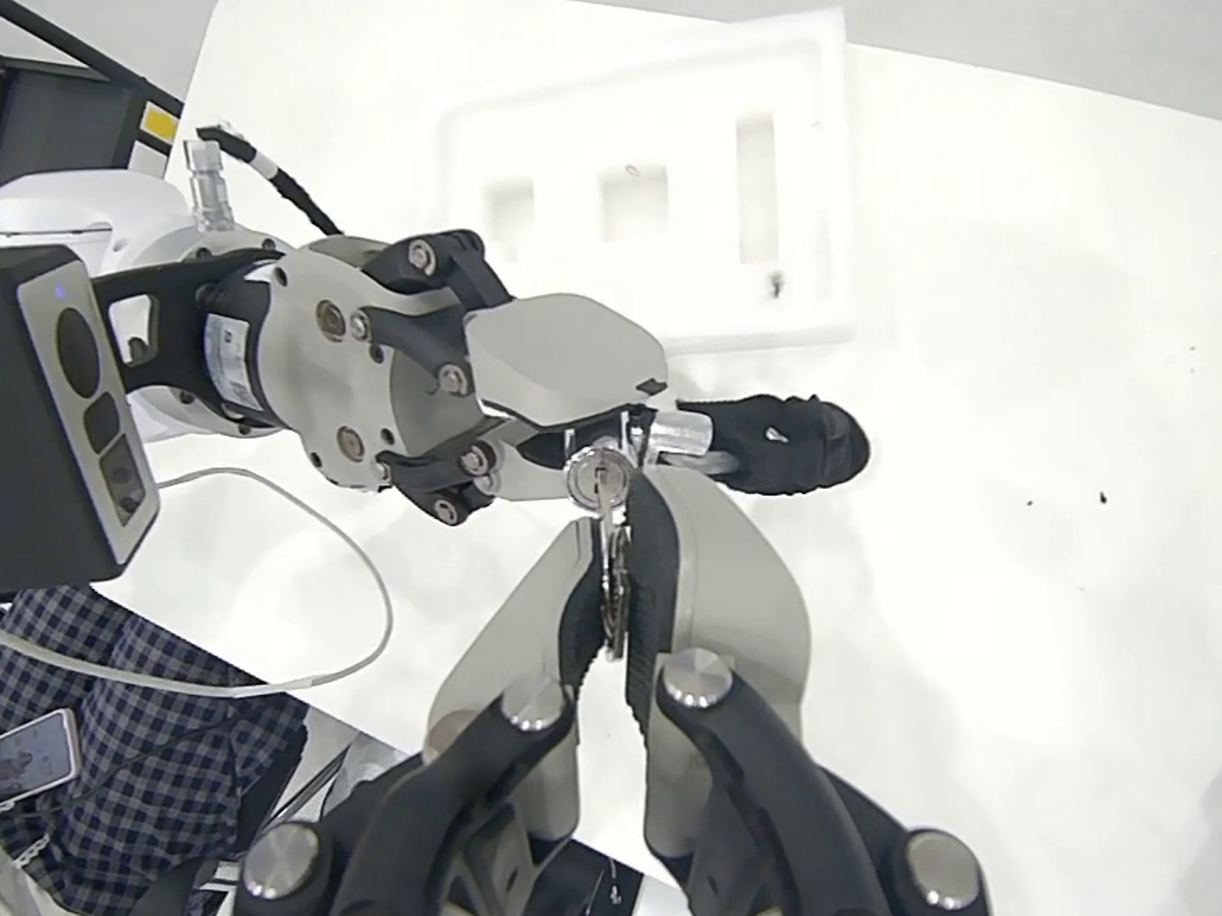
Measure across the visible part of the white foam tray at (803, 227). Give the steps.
Physical size ≈ 30.0 cm
Opposite edges: (435, 207), (849, 175)
Apparent size = sqrt((849 - 435)^2 + (207 - 175)^2) = 415 px
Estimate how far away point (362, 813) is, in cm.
8.0
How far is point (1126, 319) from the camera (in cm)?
40.7
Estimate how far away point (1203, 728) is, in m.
0.399
